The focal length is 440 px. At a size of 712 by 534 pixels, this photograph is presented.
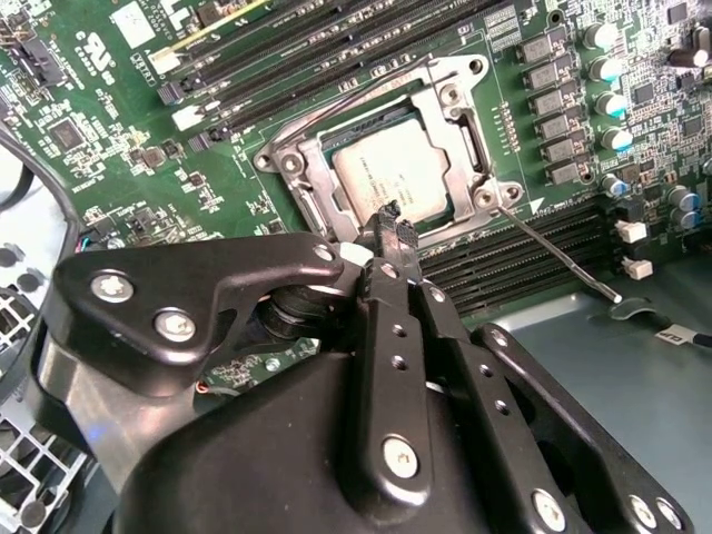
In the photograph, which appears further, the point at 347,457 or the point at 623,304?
the point at 623,304

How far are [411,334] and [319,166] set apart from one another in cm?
10.7

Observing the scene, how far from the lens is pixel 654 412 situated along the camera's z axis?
0.158 m

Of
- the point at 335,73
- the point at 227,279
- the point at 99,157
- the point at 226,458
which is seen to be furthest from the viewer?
the point at 99,157

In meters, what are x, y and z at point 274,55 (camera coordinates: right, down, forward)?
(-0.031, -0.080, 0.168)

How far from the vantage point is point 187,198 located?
0.200 metres

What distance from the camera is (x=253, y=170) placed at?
0.634 feet

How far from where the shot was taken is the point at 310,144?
0.179 m

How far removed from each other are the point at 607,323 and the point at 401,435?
17.2cm

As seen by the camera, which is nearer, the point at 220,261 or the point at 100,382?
the point at 100,382

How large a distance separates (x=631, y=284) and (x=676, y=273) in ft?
0.064

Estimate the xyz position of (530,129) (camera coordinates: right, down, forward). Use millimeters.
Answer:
(72, -56, 181)

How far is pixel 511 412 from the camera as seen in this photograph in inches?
3.30

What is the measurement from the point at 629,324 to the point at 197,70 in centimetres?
21.2

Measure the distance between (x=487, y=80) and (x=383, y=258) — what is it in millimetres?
92

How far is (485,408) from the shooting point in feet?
0.266

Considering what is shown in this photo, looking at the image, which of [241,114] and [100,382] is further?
[241,114]

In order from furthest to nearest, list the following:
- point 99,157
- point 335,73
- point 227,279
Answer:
point 99,157, point 335,73, point 227,279

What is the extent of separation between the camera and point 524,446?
0.076 m

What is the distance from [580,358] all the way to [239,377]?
17.6cm

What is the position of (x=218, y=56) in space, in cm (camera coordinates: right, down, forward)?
(-5.2, -8.0, 16.7)

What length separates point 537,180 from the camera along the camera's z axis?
191 millimetres

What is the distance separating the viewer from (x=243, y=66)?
169 millimetres
